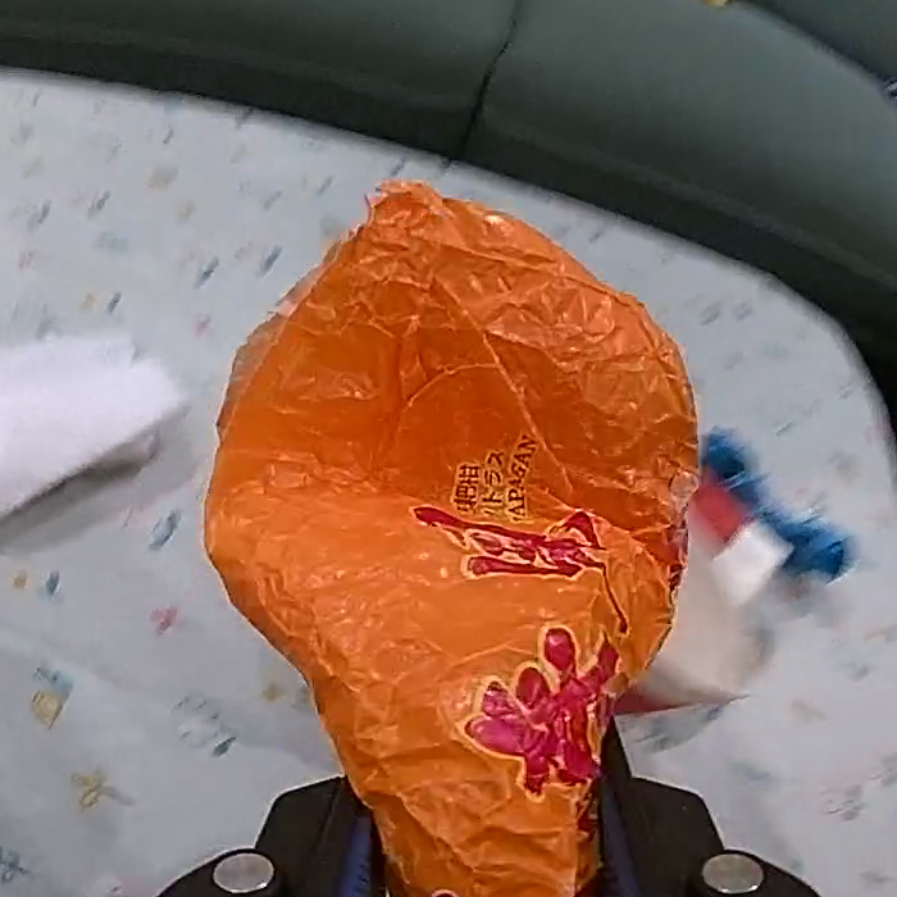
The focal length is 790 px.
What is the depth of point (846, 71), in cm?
93.1
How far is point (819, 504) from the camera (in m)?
0.38
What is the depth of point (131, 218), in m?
0.34
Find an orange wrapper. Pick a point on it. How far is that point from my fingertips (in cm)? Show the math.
Where the fingertips would meet: at (485, 724), depth ≈ 13.1 cm
Orange wrapper: at (452, 508), depth ≈ 12.1 cm
Forward = object depth − fingertip depth = 12.1 − 13.1 = -1.0 cm
Right of the fingertips ≈ -0.5 cm
Down from the fingertips ≈ -3.6 cm
Total distance = √(forward² + right² + down²) = √((-1.0)² + (-0.5)² + (-3.6)²) = 3.8 cm
